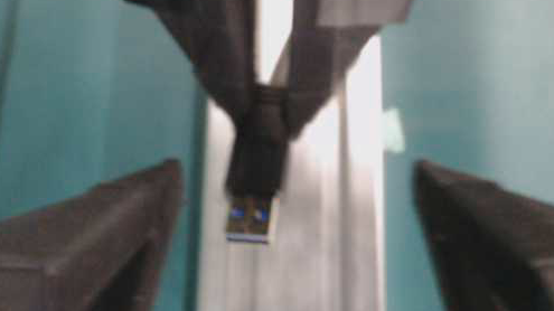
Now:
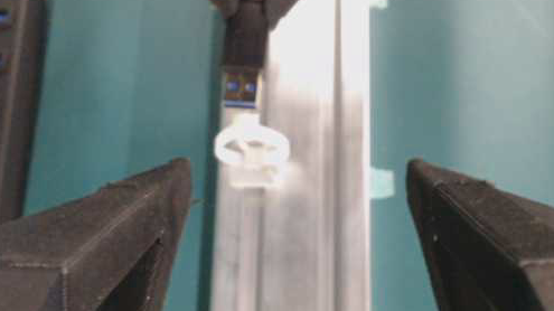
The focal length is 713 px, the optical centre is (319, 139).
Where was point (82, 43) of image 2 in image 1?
[31, 202]
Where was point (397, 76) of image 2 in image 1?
[417, 241]
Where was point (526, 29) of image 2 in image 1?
out of view
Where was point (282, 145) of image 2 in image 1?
out of view
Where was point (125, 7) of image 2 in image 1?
[85, 155]
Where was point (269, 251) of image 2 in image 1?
out of view
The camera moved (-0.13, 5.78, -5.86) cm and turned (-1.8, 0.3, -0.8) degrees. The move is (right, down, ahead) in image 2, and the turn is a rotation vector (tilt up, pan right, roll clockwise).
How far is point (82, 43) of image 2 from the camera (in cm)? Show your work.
Match in image 1: (31, 202)
Lens distortion: small
Corrected for the turn = (31, 202) rotated by (1.8, -0.3, 0.8) degrees = (27, 176)
Disparity in y = 176 - 43 = 133 px
Pixels from centre = 176 - 139 = 37 px
Depth = (focal length × move down - pixels from centre × move ahead) / disparity = (713 × 5.78 - 37 × (-5.86)) / 133 = (4121.14 - (-216.82)) / 133 = 4337.96 / 133 = 32.6 cm
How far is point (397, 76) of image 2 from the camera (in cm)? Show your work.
Match in image 1: (417, 241)
Lens distortion: small
Corrected for the turn = (417, 241) rotated by (1.8, -0.3, 0.8) degrees = (412, 219)
Disparity in y = 219 - 76 = 143 px
Pixels from centre = 219 - 139 = 80 px
Depth = (focal length × move down - pixels from centre × move ahead) / disparity = (713 × 5.78 - 80 × (-5.86)) / 143 = (4121.14 - (-468.8)) / 143 = 4589.94 / 143 = 32.1 cm
